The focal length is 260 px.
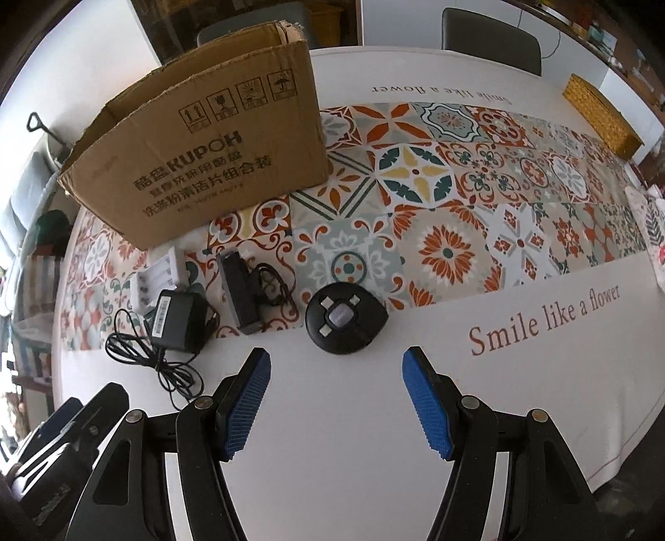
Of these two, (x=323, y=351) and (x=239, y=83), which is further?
(x=323, y=351)

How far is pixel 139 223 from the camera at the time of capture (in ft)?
0.650

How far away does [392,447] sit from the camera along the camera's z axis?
0.169 metres

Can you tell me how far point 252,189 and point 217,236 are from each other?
62mm

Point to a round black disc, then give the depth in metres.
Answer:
[344, 318], 0.177 metres

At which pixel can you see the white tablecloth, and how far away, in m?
[540, 316], 0.189 m

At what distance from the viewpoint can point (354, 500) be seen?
0.155m

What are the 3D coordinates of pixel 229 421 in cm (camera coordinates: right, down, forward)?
(-3.4, 4.2, 6.8)

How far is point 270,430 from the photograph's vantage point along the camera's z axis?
0.180m

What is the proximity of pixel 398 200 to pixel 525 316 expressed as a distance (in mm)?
168

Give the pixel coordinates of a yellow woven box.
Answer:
(602,112)

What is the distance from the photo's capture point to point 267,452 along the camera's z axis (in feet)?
0.569

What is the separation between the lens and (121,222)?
183 millimetres

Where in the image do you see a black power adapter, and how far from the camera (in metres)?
[179, 318], 0.185 metres

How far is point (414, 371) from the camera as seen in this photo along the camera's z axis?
10.0 cm

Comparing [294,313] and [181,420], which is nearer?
[181,420]

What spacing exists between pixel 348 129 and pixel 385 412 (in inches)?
12.22

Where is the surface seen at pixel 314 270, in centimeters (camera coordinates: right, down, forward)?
(-1.9, -1.4, 22.0)

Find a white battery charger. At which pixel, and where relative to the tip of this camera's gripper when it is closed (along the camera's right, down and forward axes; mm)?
(160, 276), offset (-186, -47, 93)

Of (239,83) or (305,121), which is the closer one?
(239,83)

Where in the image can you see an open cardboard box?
[216,166]

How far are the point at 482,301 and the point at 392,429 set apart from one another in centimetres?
13.3

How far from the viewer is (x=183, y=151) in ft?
0.498
